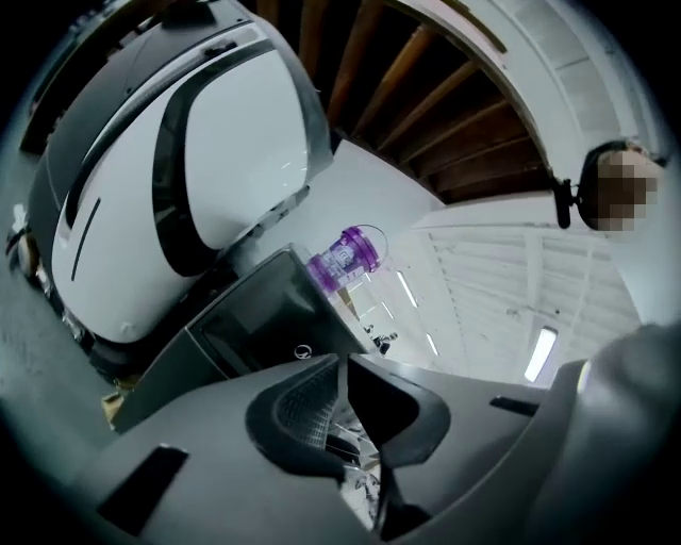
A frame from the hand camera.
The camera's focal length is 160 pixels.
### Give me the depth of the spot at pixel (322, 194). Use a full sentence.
The spot at pixel (322, 194) lies at roughly 142 centimeters from the camera.

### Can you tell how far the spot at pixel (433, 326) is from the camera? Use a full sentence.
The spot at pixel (433, 326) lies at roughly 412 centimeters from the camera.

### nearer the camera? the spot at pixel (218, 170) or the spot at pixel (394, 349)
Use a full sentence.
When the spot at pixel (218, 170) and the spot at pixel (394, 349) are compared by distance to the camera, the closer is the spot at pixel (218, 170).

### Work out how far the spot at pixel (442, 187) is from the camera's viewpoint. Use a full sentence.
From the viewpoint of this photo, the spot at pixel (442, 187) is 146 centimeters away.

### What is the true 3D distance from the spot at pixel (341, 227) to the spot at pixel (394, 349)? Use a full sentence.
distance from the spot at pixel (341, 227) to the spot at pixel (394, 349) is roughly 561 centimeters

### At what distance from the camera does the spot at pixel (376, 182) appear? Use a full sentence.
The camera sees the spot at pixel (376, 182) at a depth of 148 centimeters.

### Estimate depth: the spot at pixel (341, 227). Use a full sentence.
Along the camera's viewing axis, the spot at pixel (341, 227) is 156 centimeters out.

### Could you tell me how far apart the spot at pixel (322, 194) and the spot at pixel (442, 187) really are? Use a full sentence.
The segment joining the spot at pixel (322, 194) and the spot at pixel (442, 187) has a length of 130 centimeters.

